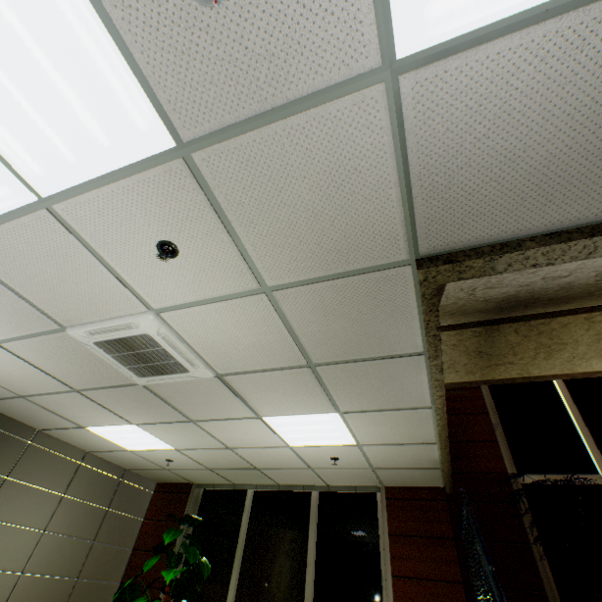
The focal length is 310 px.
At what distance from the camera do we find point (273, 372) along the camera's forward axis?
9.95 ft

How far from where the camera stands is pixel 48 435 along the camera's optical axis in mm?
5218

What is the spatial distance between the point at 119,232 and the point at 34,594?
622 centimetres

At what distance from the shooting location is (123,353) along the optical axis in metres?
2.94

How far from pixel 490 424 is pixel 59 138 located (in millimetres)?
6821

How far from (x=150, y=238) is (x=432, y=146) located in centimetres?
168

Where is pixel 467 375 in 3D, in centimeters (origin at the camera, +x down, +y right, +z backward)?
(139, 312, -589)

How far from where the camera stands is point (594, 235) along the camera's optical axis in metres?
1.58

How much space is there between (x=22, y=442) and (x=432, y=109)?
6.73 meters

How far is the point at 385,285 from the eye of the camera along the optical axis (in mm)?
2074

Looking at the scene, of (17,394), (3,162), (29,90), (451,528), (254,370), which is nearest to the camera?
(29,90)

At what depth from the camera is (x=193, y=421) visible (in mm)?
4196

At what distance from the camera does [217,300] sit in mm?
2369

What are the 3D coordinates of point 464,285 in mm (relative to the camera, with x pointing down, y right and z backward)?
(-123, 1326, -2544)

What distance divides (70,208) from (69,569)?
6.44m

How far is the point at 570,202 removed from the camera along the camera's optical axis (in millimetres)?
1549

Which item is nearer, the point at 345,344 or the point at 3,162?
the point at 3,162

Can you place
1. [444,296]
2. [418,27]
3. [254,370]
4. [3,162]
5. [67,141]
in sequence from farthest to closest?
[254,370] → [444,296] → [3,162] → [67,141] → [418,27]

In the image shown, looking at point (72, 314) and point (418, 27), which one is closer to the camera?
point (418, 27)

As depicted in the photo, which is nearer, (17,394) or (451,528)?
(17,394)

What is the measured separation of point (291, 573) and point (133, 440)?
11.3 feet

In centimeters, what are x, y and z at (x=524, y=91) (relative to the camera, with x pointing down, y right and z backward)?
(-83, 89, -124)

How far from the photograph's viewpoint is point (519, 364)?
5488mm
